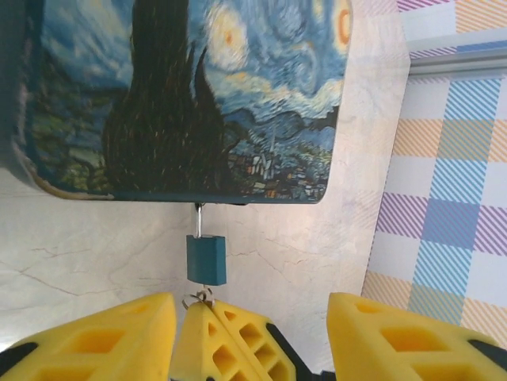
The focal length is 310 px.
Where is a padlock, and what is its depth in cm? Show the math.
Position in the image: (207, 257)
Endpoints: (186, 252), (226, 252)
Apparent span = 226 - 186 = 40 px
True span ~ 2.1 cm
Distance = focal length * true span / apparent span = 310 * 2.1 / 40 = 16.3 cm
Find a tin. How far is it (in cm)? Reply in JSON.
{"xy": [183, 95], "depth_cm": 10.0}
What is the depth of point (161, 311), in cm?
7.9
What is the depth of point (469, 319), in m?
0.555
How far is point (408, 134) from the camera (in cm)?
69.7
